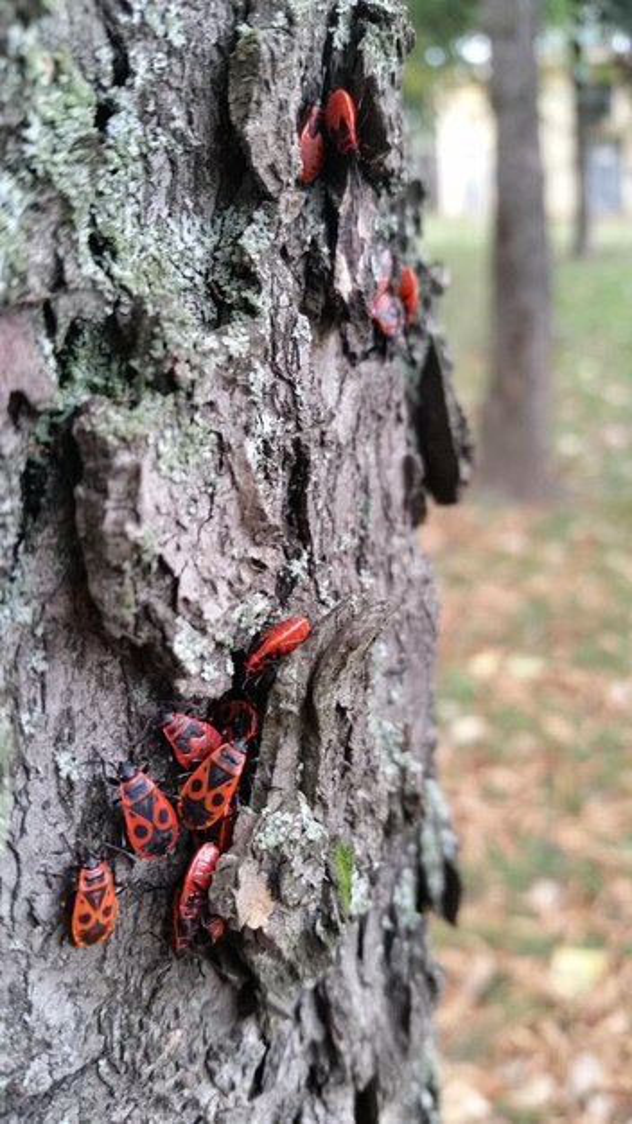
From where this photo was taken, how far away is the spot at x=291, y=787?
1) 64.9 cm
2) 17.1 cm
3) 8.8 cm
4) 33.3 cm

2

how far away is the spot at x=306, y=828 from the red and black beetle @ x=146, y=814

2.0 cm

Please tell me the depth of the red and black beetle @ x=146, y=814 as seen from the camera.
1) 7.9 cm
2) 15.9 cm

2

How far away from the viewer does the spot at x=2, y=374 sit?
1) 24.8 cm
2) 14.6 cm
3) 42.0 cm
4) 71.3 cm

2

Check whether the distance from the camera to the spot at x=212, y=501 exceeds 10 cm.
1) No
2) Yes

2

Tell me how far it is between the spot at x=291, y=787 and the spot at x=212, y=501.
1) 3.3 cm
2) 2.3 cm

1

